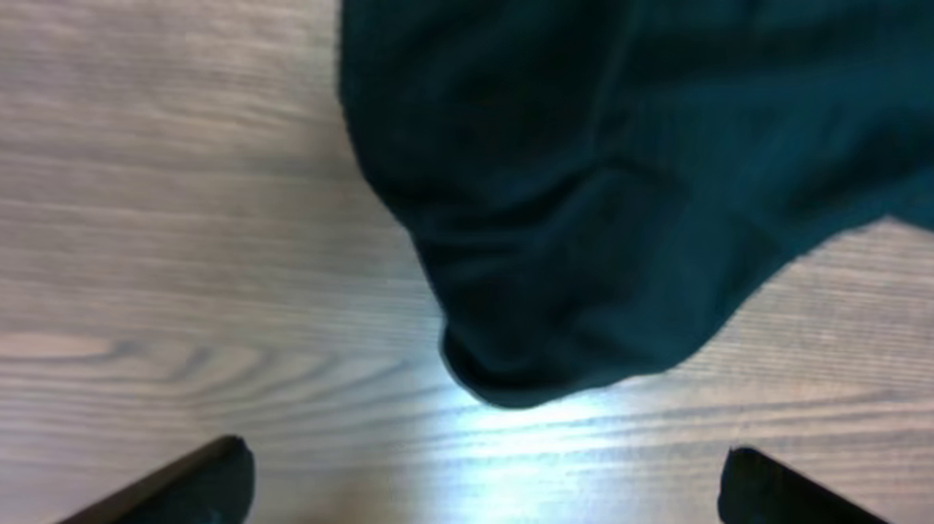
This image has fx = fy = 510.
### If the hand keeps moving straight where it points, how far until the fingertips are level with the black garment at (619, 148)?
~122 millimeters

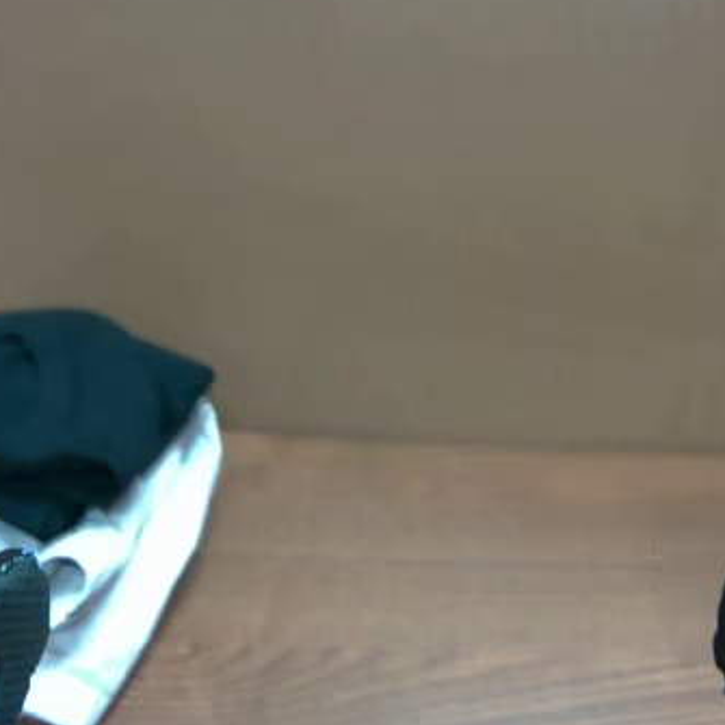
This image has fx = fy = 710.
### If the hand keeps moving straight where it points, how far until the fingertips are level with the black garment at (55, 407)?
~311 millimeters

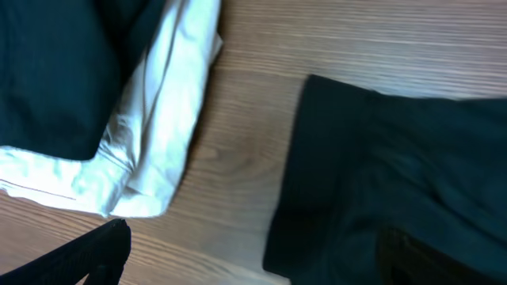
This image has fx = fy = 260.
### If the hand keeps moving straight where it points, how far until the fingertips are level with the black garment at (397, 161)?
~136 millimeters

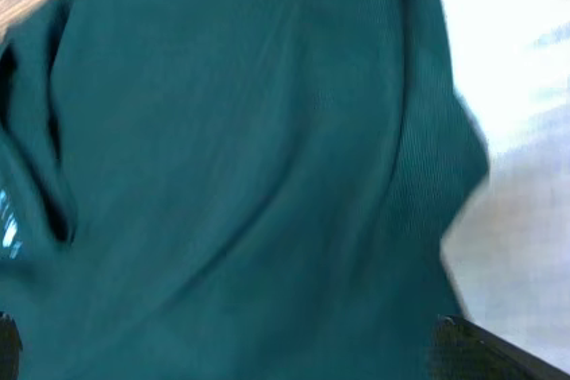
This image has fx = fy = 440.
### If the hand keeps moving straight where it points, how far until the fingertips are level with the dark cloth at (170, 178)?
~157 millimeters

